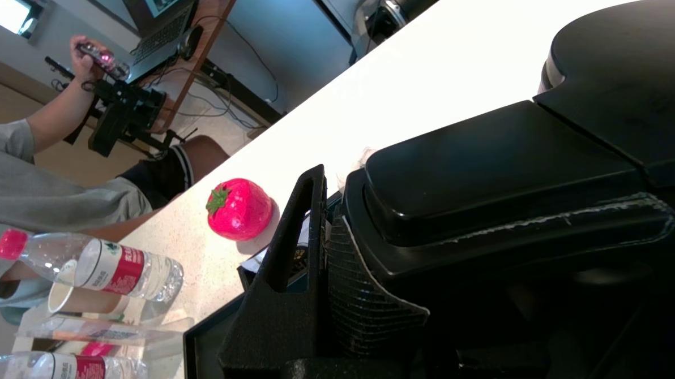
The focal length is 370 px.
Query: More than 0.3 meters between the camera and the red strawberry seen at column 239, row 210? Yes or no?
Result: yes
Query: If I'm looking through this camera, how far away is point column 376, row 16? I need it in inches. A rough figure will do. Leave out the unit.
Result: 52
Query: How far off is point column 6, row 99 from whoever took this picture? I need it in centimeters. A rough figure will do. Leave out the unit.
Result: 231
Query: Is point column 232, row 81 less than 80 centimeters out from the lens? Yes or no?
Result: no
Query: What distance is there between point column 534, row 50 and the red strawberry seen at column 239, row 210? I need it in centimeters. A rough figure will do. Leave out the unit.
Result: 34
